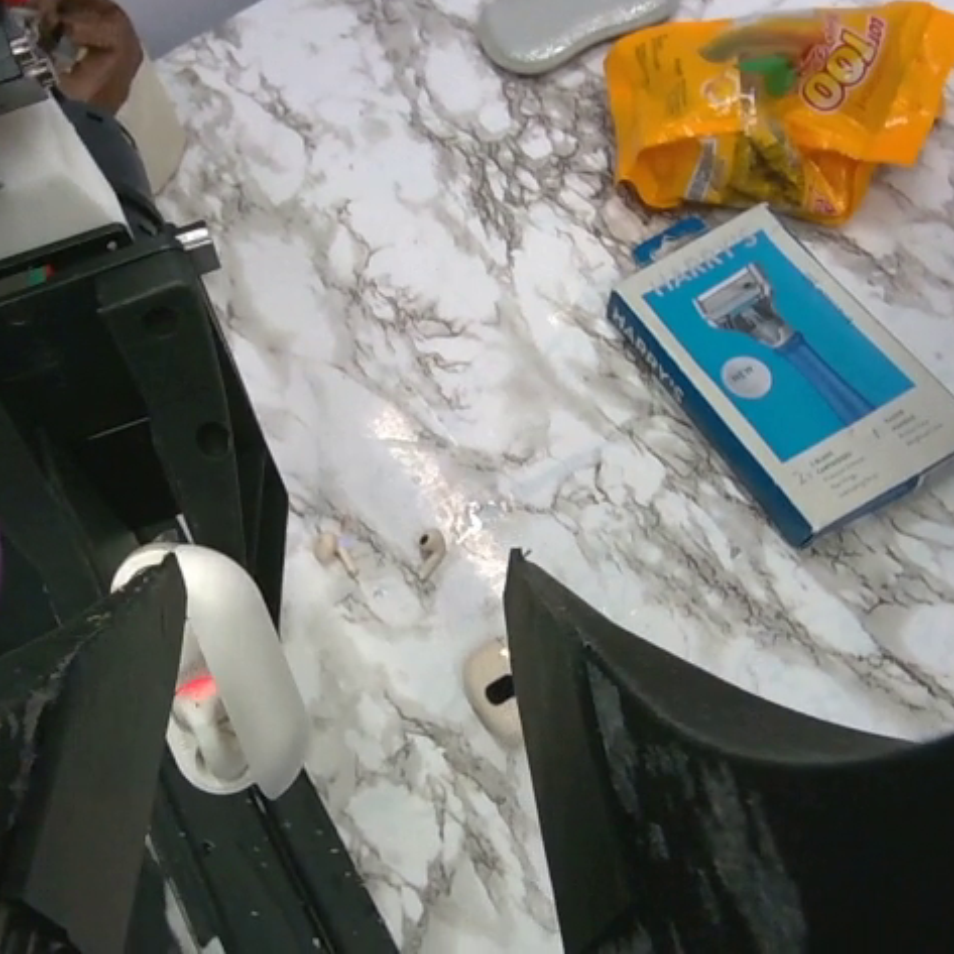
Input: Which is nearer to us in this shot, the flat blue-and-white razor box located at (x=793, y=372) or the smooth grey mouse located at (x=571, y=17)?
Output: The flat blue-and-white razor box.
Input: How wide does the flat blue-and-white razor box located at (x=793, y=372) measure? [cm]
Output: 12.0 cm.
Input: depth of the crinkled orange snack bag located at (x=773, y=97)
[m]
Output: 0.491 m.
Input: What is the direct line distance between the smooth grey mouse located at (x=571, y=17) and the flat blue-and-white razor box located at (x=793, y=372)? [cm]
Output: 34.2 cm.
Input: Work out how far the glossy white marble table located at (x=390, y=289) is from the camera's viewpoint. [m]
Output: 0.561 m.
